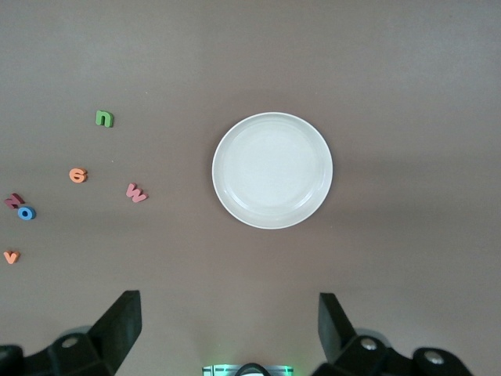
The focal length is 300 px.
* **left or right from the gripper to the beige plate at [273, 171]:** right
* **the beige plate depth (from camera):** 52.0 centimeters
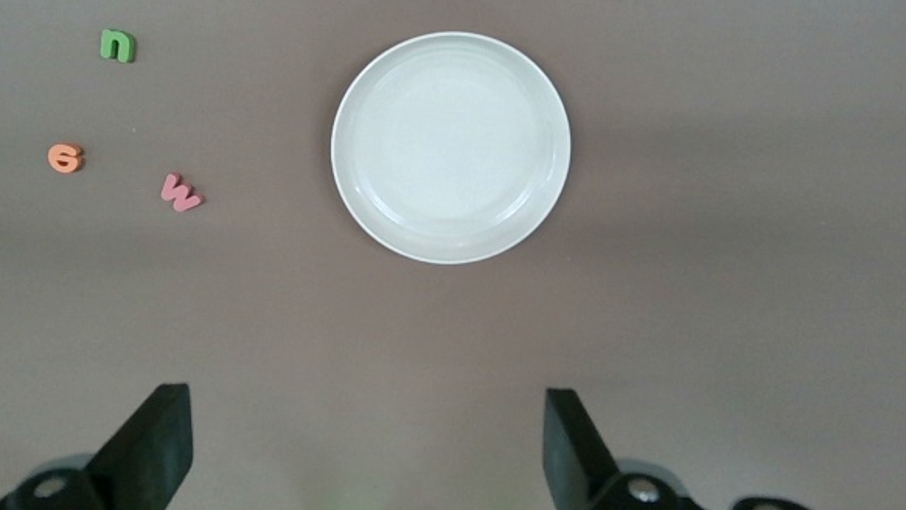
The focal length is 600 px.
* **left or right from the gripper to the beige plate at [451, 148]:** right
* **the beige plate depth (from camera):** 52.0 centimeters
